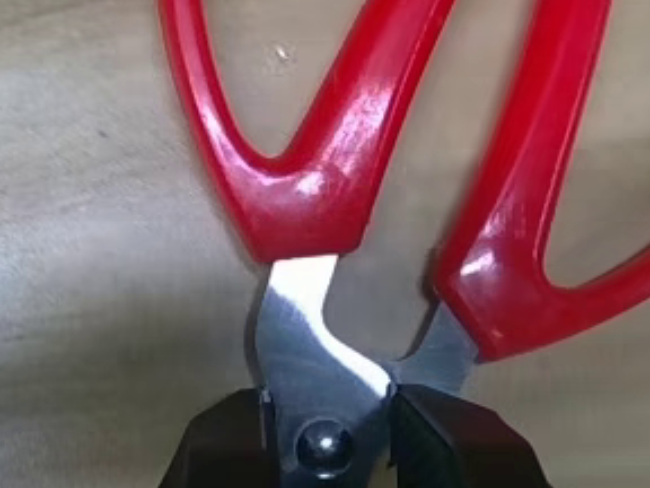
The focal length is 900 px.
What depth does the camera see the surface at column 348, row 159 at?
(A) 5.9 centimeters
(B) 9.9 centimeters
(B) 9.9 centimeters
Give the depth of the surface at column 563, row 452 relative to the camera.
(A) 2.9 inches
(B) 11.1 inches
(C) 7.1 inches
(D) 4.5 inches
(D) 4.5 inches
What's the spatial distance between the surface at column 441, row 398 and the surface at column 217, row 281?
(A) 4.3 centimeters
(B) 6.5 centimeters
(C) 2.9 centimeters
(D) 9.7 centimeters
(C) 2.9 centimeters
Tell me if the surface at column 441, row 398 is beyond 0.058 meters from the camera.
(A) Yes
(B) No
(A) Yes
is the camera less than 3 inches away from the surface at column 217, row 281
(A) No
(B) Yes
(A) No
